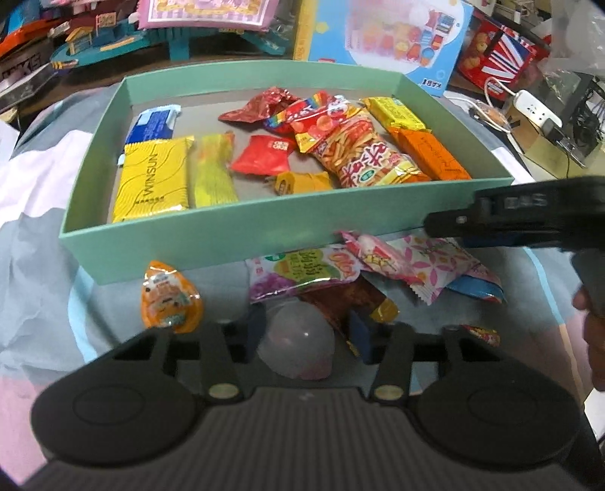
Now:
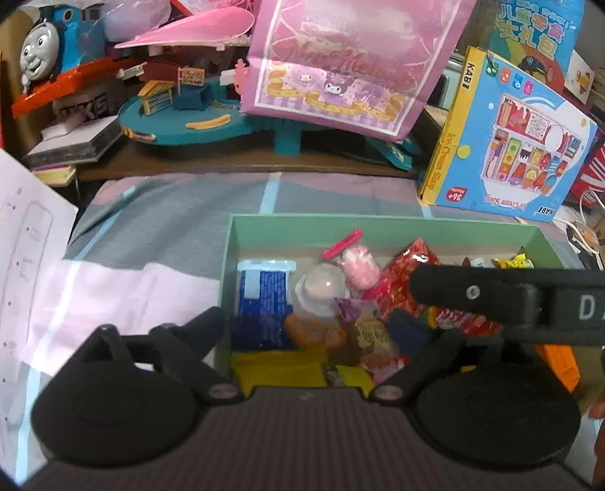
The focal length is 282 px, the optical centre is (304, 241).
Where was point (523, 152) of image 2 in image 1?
[385, 25]
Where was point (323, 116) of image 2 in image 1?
[199, 19]
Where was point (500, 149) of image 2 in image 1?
[359, 23]
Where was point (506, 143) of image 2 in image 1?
[363, 18]
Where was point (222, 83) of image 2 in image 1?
[130, 21]
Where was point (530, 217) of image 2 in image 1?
hidden
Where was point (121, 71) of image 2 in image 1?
[52, 29]
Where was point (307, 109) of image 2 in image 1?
[186, 16]
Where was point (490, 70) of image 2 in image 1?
out of view
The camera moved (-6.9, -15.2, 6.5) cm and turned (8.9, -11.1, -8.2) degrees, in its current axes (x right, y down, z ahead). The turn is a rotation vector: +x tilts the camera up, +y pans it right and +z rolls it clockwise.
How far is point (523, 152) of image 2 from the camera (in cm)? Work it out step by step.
Match in image 1: (385, 25)
Lens distortion: too large to triangulate
Depth by eye ~ 31.0 cm
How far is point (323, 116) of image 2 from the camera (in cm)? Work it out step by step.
Match in image 1: (199, 19)
Lens distortion: too large to triangulate
Depth by eye ~ 30.8 cm
